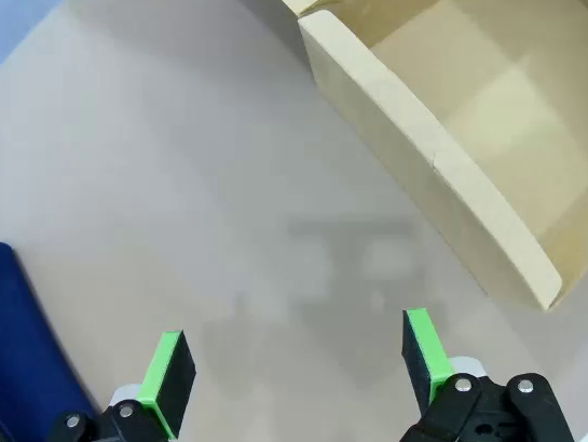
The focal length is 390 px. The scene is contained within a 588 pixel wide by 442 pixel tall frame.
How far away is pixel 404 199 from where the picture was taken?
24.7 centimetres

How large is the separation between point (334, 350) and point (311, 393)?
34 millimetres

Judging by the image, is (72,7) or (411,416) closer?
(411,416)

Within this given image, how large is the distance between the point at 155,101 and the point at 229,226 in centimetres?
11.6

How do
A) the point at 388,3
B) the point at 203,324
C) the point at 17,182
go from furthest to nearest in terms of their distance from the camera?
1. the point at 17,182
2. the point at 203,324
3. the point at 388,3

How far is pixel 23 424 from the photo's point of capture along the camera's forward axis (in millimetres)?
212

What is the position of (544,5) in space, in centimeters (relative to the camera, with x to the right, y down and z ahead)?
(21.0, -17.8, 24.2)

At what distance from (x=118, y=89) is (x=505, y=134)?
11.73 inches

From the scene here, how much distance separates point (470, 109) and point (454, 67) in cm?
3.4

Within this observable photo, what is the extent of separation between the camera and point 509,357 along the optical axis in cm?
22.5

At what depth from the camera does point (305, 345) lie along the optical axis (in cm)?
24.6

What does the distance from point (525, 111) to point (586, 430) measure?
24.8cm

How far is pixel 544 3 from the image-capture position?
24.2cm

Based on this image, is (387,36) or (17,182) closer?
(387,36)

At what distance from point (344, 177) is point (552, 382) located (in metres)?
0.212

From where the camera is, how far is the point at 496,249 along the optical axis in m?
0.160

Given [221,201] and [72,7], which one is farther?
[72,7]

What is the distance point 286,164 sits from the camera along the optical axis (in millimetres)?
259

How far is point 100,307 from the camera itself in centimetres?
26.7

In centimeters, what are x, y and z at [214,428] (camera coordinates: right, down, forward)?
(-5.6, 14.8, 24.7)

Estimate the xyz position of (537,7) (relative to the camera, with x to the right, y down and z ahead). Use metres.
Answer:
(0.202, -0.175, 0.243)

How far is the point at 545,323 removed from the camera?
0.224 meters

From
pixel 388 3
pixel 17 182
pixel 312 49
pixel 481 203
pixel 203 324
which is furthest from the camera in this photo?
pixel 17 182
